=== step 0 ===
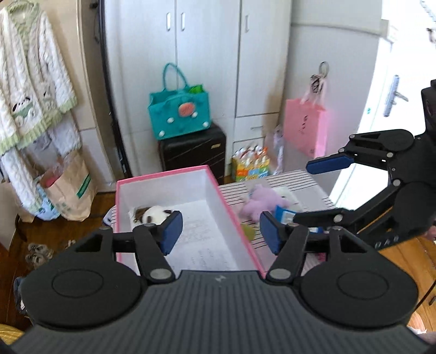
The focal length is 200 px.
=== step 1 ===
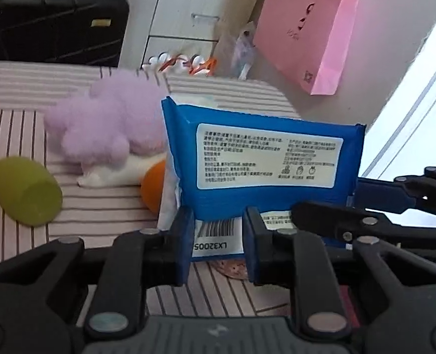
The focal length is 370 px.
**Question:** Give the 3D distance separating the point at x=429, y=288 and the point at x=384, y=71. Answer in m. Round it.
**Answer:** About 0.76 m apart.

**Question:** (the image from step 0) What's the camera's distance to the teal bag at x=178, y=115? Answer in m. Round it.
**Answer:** Roughly 0.92 m.

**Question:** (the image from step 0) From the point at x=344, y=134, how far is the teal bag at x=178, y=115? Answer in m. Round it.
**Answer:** I'd say 0.80 m.

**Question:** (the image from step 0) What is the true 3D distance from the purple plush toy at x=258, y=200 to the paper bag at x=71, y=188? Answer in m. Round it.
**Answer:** Roughly 0.98 m.

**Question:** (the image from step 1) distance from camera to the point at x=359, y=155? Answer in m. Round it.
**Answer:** About 0.21 m.

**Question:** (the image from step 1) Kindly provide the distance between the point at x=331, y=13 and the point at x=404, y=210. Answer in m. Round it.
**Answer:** Around 0.68 m, point to point.

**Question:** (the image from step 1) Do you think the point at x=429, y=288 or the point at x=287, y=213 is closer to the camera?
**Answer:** It looks like the point at x=429, y=288 is nearer.

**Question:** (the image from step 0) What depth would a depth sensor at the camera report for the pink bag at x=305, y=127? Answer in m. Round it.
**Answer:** The pink bag at x=305, y=127 sits about 1.01 m away.

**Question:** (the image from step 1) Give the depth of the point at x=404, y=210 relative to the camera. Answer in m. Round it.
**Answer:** It's roughly 0.20 m from the lens.

